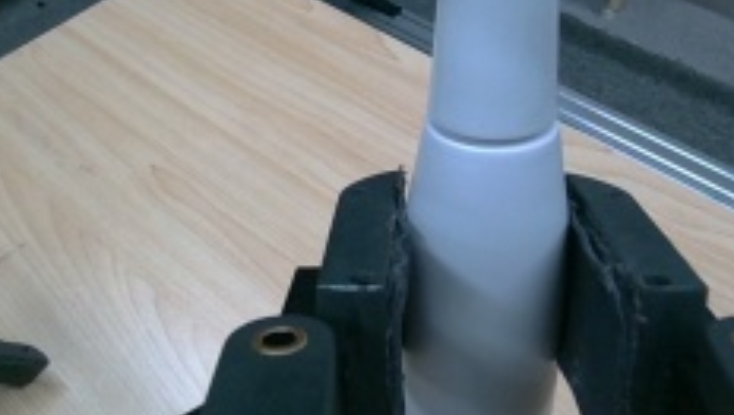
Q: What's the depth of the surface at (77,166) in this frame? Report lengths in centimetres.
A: Approx. 42.1 centimeters.
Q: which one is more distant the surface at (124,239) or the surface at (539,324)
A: The surface at (124,239).
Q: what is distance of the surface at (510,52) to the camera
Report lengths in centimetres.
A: Approx. 7.8 centimeters.
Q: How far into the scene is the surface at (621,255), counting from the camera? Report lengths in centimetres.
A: Approx. 7.8 centimeters.
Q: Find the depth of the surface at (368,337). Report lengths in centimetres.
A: Approx. 7.6 centimeters.
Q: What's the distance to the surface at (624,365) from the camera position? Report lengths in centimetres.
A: Approx. 7.4 centimeters.
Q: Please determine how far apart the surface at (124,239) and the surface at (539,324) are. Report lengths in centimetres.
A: Approx. 33.1 centimeters.
